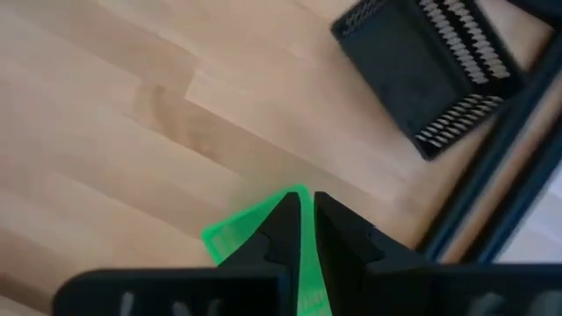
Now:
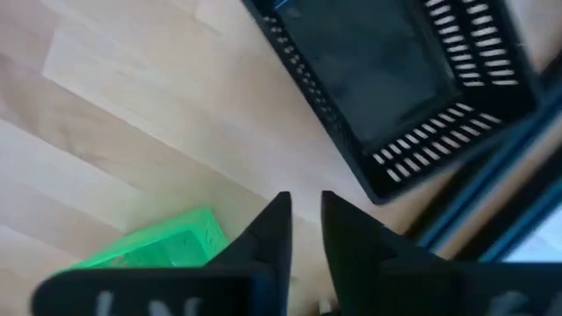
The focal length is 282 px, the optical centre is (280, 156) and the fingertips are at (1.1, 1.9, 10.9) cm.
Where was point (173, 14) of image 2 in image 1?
[273, 50]
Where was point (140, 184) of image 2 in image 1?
[241, 172]
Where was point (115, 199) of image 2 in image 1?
[223, 185]
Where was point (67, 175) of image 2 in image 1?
[191, 169]
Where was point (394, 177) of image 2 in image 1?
[436, 144]
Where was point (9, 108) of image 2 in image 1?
[158, 122]
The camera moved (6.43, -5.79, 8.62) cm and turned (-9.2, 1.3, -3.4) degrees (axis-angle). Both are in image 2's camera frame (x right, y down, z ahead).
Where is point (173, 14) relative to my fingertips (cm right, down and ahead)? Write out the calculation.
Same point in image 1: (273, 50)
Lens distortion: small
With the camera's turn undone = (273, 50) rotated by (9.2, -1.3, 3.4) degrees = (274, -6)
Disparity in x = 274 − 173 = 101 px
Pixels from centre = 274 − 280 = -6 px
Depth = (focal length × move right − pixels from centre × move ahead) / disparity = (282 × 6.43 − (-6) × 8.62) / 101 = (1813.26 − (-51.72)) / 101 = 1864.98 / 101 = 18.5 cm
Right of the camera ≈ -7.1 cm
Down from the camera ≈ -9.5 cm
Offset = (right, down, depth) − fingertips = (-7.1, -9.5, 18.5) − (1.1, 1.9, 10.9) = (-8.2, -11.4, 7.6) cm
Would closing now pinch that exact spot? no
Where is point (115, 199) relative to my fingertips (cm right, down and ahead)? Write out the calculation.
Same point in image 1: (223, 185)
Lens distortion: small
With the camera's turn undone = (223, 185) rotated by (9.2, -1.3, 3.4) degrees = (216, 136)
Disparity in x = 216 − 115 = 101 px
Pixels from centre = 216 − 280 = -64 px
Depth = (focal length × move right − pixels from centre × move ahead) / disparity = (282 × 6.43 − (-64) × 8.62) / 101 = (1813.26 − (-551.68)) / 101 = 2364.94 / 101 = 23.4 cm
Right of the camera ≈ -13.9 cm
Down from the camera ≈ 3.6 cm
Offset = (right, down, depth) − fingertips = (-13.9, 3.6, 23.4) − (1.1, 1.9, 10.9) = (-15.0, 1.7, 12.5) cm
Would closing now pinch that exact spot? no
